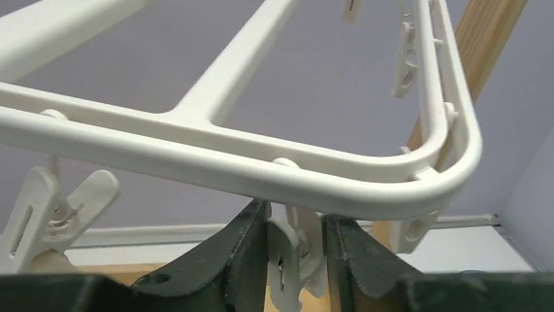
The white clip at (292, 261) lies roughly 23 mm from the fingertips.
